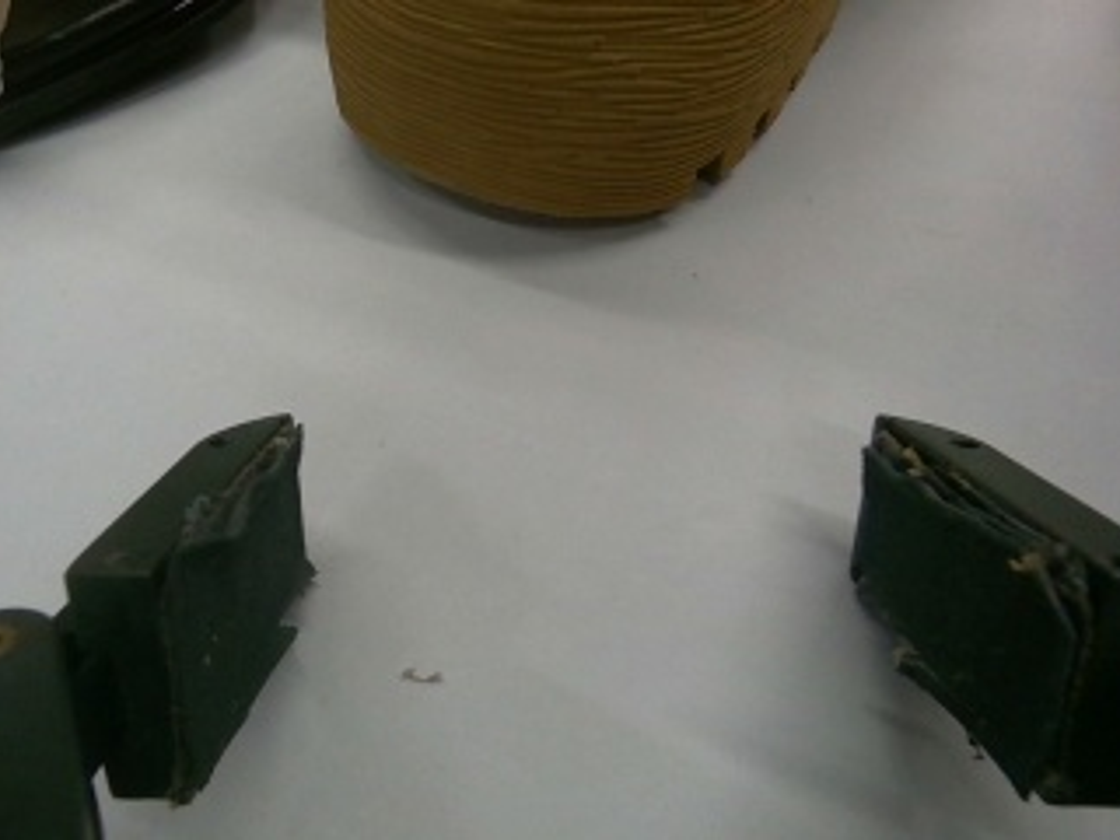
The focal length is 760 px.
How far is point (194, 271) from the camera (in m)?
0.137
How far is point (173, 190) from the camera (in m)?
0.149
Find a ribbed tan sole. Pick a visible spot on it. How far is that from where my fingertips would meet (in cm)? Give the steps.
Where the fingertips would meet: pixel (573, 463), depth ≈ 11.2 cm
Ribbed tan sole: pixel (558, 106), depth ≈ 11.8 cm
Forward = object depth - fingertip depth = 11.8 - 11.2 = 0.6 cm
Right of the fingertips ≈ -0.2 cm
Down from the fingertips ≈ -5.5 cm
Straight-line distance = √(forward² + right² + down²) = √(0.6² + (-0.2)² + (-5.5)²) = 5.5 cm
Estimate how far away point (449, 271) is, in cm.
13.6
